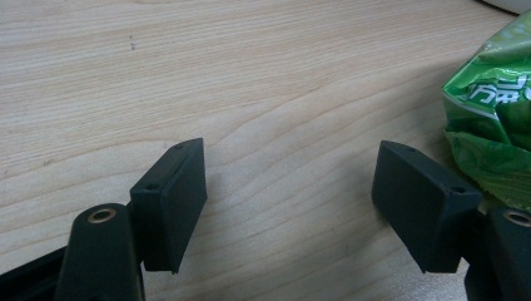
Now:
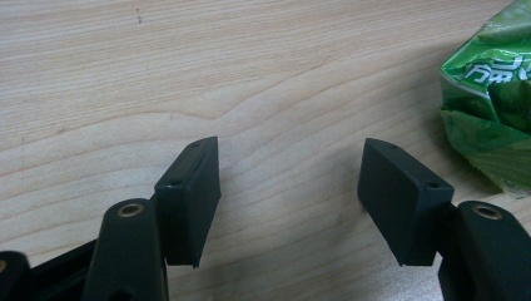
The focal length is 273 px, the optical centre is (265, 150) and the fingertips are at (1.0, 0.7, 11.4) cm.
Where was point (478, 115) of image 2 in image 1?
[486, 137]
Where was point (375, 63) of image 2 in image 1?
[373, 84]
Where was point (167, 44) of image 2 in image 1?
[160, 70]
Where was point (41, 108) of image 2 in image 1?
[28, 139]
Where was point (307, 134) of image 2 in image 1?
[307, 160]
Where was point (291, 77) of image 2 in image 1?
[288, 100]
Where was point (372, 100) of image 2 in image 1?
[373, 122]
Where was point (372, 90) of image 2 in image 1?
[372, 112]
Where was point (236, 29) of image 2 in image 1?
[230, 54]
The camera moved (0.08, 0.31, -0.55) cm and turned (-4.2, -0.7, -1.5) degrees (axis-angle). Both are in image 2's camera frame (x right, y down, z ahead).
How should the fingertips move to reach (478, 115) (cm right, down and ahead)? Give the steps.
In image 1: (486, 137)
Lens distortion: small
Corrected for the turn = (486, 137) rotated by (4.2, 0.7, 1.5) degrees = (493, 123)
Shift in x = 493 − 478 = 15 px
Pixels from centre = 493 − 265 = 228 px
Depth = (focal length × move right − pixels from centre × move ahead) ÷ shift = (273 × 0.08 − 228 × (-0.55)) ÷ 15 = (21.84 − (-125.4)) ÷ 15 = 147.24 ÷ 15 = 9.8 cm
Right of the camera = (x − centre x) × depth ÷ focal length = (478 − 265) × 9.8 ÷ 273 = 7.6 cm
Down from the camera = (y − centre y) × depth ÷ focal length = (115 − 150) × 9.8 ÷ 273 = -1.3 cm
From the fingertips = (right, down, depth) − fingertips = (7.6, -1.3, 9.8) − (1.0, 0.7, 11.4) = (6.6, -2.0, -1.6) cm
Between the fingers? no
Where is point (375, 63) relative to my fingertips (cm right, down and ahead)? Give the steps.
In image 1: (373, 84)
Lens distortion: small
Corrected for the turn = (373, 84) rotated by (4.2, 0.7, 1.5) degrees = (381, 65)
Shift in x = 381 − 375 = 6 px, too small to triangulate
Estimated depth ≈ 13.5 cm
Right of the camera = (x − centre x) × depth ÷ focal length = (375 − 265) × 13.5 ÷ 273 = 5.4 cm
Down from the camera = (y − centre y) × depth ÷ focal length = (63 − 150) × 13.5 ÷ 273 = -4.3 cm
From the fingertips = (right, down, depth) − fingertips = (5.4, -4.3, 13.5) − (1.0, 0.7, 11.4) = (4.4, -5.0, 2.1) cm
Between the fingers? no
